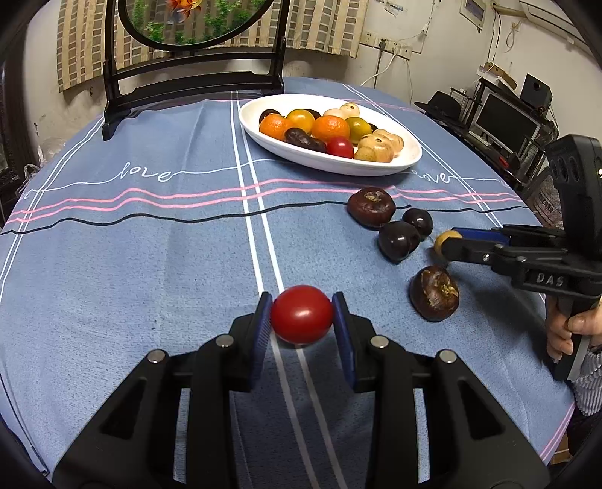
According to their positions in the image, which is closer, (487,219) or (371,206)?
(371,206)

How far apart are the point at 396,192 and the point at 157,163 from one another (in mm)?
275

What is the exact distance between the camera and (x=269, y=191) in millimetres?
206

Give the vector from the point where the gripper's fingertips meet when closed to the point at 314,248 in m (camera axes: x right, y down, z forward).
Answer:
(0.010, -0.028, 0.041)

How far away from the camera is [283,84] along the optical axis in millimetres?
366

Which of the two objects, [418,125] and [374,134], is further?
[418,125]

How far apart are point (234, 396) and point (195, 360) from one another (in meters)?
0.06

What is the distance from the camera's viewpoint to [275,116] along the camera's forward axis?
0.766 ft

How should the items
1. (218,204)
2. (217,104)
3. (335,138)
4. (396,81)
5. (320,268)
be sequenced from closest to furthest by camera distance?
1. (320,268)
2. (218,204)
3. (335,138)
4. (217,104)
5. (396,81)

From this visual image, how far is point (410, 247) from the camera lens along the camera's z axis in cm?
16.4

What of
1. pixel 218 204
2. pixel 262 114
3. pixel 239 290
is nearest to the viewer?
pixel 239 290

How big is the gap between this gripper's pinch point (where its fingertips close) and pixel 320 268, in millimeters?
37

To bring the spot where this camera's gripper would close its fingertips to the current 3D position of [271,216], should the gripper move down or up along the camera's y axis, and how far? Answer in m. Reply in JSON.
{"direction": "up", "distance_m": 0.052}

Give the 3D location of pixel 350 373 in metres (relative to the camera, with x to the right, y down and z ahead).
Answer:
(0.017, 0.046, 0.068)

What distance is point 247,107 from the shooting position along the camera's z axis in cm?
28.0

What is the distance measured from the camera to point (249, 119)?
0.893ft

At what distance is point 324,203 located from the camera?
206 mm

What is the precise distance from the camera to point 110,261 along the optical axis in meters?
0.13

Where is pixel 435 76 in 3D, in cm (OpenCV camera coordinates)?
(83.5, -101.0, 99.1)

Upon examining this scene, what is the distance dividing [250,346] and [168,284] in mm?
89

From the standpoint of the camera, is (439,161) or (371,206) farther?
(439,161)

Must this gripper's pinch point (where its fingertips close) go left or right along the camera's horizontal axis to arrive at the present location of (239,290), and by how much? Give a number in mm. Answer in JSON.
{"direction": "left", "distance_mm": 39}

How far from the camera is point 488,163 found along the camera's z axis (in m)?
0.79

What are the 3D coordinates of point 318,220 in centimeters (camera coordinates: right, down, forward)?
(1.5, -1.5, 19.2)

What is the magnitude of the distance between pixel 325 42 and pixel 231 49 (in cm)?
40.7

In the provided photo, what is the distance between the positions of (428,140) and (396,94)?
101.2cm

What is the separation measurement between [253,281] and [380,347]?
9.6 centimetres
